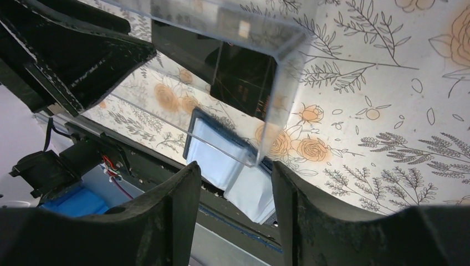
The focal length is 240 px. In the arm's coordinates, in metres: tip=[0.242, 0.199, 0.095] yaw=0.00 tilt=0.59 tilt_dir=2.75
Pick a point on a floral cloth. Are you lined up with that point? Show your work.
Floral cloth: at (372, 141)
Going straight down, the gripper lands at: (291, 100)
Gap right in the image: about 0.071 m
Gap up in the image: about -0.016 m
Image right, in the arm's axes = (cos(yaw), sin(yaw)) = (cos(0.00), sin(0.00)) = (1.000, 0.000)
Image up, in the arm's axes = (-sin(yaw), cos(yaw)) = (0.000, 1.000)
Move = gap right * image right + gap up * image up = 0.071 * (1.000, 0.000) + (-0.016) * (0.000, 1.000) = (0.071, -0.016) m
New position = tip + move = (0.242, 0.199) + (0.071, -0.016) = (0.313, 0.183) m
Distance to move = sqrt(0.071^2 + (-0.016)^2) = 0.073 m
Lined up (within 0.02 m)? 0.073 >= 0.02, so no
